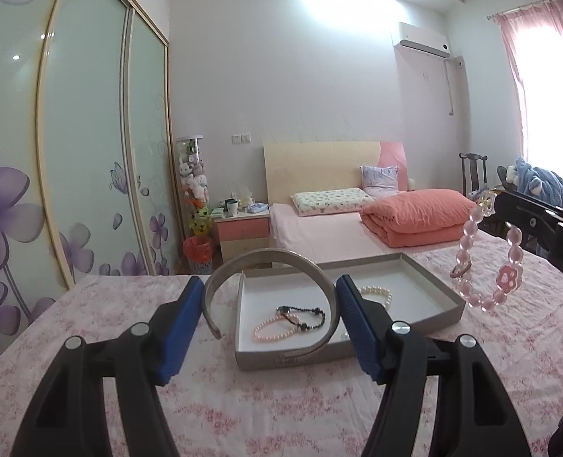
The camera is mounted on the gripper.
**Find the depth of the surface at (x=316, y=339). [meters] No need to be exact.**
0.3 meters

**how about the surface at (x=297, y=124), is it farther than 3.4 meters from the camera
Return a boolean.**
false

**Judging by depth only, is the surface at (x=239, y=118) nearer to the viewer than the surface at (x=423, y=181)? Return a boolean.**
true

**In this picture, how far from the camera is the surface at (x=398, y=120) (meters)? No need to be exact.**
2.3 meters

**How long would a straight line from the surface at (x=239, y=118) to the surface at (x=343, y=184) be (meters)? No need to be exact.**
1.2 meters

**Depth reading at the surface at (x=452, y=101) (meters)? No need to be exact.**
2.2 meters

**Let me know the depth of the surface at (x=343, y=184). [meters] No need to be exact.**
2.3 meters

